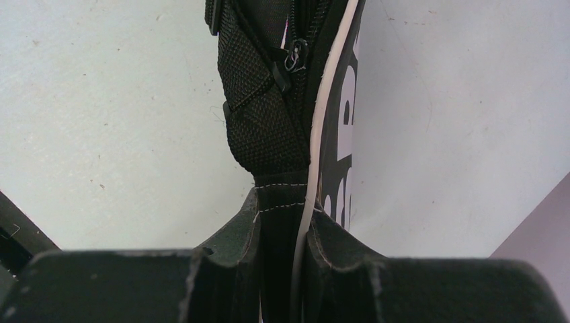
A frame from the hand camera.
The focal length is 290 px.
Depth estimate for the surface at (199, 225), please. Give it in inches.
Around 10.8 inches.

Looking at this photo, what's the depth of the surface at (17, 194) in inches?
Around 8.8 inches.

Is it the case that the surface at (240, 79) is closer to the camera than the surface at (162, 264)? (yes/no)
No.

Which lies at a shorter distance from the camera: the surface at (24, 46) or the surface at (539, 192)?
The surface at (24, 46).

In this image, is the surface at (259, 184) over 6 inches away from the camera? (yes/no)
No.

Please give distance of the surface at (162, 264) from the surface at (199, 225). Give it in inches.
Around 10.1 inches.

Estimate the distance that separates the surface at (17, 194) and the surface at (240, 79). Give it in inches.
Around 9.4 inches.

